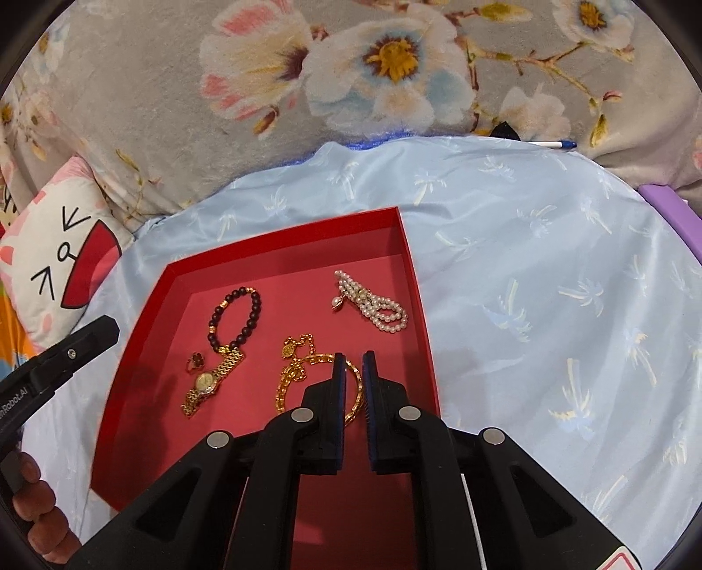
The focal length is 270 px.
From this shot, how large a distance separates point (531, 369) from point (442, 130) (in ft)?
1.131

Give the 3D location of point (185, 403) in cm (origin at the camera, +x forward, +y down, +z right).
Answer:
(17.8, 8.8, -13.6)

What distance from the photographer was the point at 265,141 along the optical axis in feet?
1.162

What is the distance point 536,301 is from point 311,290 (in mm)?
186

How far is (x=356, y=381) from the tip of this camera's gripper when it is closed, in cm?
4.6

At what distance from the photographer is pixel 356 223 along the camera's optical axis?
21.2cm

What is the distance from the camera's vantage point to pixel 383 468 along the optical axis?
0.067 meters

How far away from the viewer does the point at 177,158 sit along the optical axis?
0.353 m

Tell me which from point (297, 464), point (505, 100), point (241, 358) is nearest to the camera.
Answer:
point (297, 464)

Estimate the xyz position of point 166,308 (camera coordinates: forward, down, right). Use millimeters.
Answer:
(232, 14, -192)

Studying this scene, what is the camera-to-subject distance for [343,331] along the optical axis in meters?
0.198

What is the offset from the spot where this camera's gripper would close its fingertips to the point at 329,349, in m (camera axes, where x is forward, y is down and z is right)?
(0.062, 0.002, -0.018)

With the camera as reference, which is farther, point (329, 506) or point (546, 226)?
point (546, 226)

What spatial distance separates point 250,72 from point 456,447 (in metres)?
0.419

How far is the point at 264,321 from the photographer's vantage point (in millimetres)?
222

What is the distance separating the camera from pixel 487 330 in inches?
6.79

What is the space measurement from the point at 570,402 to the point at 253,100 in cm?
46.8

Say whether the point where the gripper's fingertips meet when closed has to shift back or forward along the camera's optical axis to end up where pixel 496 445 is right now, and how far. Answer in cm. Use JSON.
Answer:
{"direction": "back", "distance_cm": 6.9}

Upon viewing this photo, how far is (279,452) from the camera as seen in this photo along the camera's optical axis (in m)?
0.061

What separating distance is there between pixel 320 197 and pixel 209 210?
198 millimetres

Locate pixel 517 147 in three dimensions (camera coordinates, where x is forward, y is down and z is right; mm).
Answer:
(266, -190, 213)

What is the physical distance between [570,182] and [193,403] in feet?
1.419

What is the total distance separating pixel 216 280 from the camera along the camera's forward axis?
0.257 metres

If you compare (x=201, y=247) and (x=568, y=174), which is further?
(x=201, y=247)

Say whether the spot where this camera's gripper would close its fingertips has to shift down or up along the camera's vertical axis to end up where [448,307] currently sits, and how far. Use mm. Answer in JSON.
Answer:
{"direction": "up", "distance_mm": 28}

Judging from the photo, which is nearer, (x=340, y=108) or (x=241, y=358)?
(x=241, y=358)

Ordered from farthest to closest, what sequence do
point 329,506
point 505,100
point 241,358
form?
point 505,100 → point 241,358 → point 329,506
